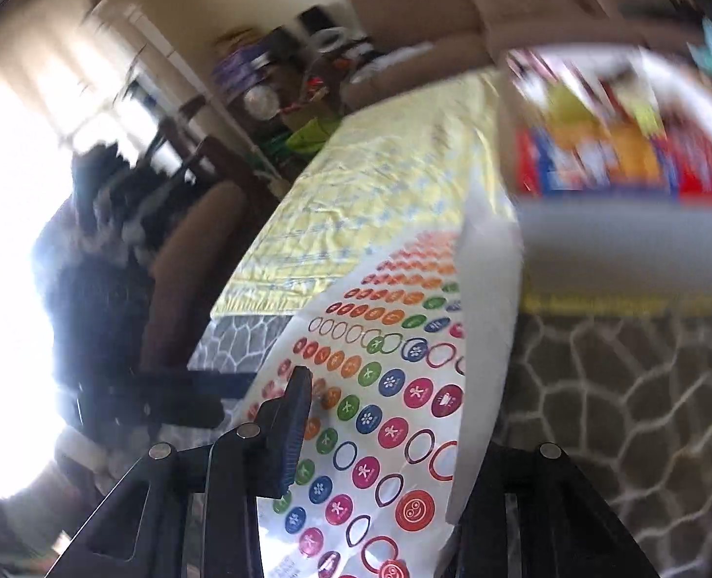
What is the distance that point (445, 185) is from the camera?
265mm

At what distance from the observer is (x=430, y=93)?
470 mm

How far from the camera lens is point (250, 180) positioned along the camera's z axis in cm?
92.2

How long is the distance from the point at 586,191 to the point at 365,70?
4.184 feet

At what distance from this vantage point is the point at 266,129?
1.638 m

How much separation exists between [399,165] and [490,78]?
0.295 metres

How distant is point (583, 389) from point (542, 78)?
21.2cm

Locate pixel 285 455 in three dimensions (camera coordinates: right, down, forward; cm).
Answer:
(-2.0, 4.7, 7.5)

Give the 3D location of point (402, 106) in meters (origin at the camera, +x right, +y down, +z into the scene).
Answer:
(0.088, -0.342, 0.487)

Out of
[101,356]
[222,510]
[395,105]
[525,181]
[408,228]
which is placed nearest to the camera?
[222,510]

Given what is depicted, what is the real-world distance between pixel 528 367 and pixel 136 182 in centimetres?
114.3

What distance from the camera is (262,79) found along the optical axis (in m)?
1.394

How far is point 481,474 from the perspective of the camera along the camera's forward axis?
61 millimetres

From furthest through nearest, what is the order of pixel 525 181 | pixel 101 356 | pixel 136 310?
1. pixel 136 310
2. pixel 101 356
3. pixel 525 181

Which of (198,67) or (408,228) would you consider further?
(198,67)

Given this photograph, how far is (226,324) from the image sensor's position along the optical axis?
1.055 feet

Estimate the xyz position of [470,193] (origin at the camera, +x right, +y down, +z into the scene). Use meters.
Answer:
(0.098, -0.082, 0.236)

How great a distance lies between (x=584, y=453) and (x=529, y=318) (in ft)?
0.269

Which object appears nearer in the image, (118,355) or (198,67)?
(118,355)

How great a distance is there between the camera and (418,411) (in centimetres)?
10.1

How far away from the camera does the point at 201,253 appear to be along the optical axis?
77.1 centimetres

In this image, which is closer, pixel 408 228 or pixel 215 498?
pixel 215 498

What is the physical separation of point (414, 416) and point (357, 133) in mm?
514
